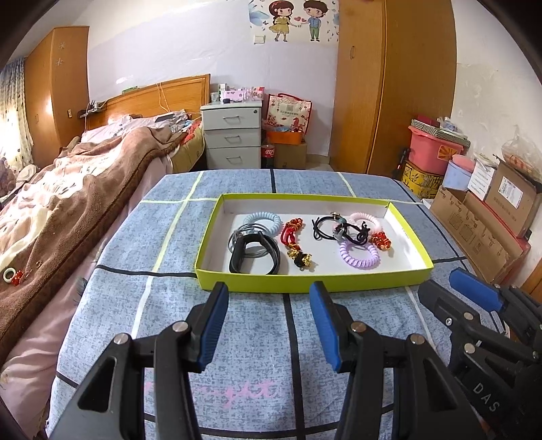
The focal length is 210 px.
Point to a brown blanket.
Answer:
(68, 210)

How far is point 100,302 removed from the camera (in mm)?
176

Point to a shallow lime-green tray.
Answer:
(305, 281)

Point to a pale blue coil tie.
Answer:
(263, 222)

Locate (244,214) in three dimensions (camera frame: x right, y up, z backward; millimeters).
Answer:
(-37, 28, -320)

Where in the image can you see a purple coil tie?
(359,254)

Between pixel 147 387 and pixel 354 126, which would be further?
pixel 354 126

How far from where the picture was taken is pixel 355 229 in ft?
0.967

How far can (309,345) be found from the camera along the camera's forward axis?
0.546 feet

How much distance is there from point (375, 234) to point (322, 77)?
172.0 cm

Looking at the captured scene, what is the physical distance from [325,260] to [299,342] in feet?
0.365

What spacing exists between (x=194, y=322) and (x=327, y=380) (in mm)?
135

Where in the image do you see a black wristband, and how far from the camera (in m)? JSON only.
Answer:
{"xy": [254, 254], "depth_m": 0.252}

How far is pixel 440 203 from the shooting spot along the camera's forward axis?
1.914ft

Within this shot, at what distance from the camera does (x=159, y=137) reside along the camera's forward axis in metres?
1.049

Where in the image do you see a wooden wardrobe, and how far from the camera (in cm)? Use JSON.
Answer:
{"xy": [393, 85], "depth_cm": 71.9}

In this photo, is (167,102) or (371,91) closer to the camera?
(371,91)

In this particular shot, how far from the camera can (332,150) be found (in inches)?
65.39

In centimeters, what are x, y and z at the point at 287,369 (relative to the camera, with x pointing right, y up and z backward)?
(1.6, -11.6, -14.9)

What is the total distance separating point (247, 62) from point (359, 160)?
1205mm

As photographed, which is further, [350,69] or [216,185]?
[350,69]

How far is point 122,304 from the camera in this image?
0.182 metres

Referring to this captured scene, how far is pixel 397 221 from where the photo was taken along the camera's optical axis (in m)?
0.287
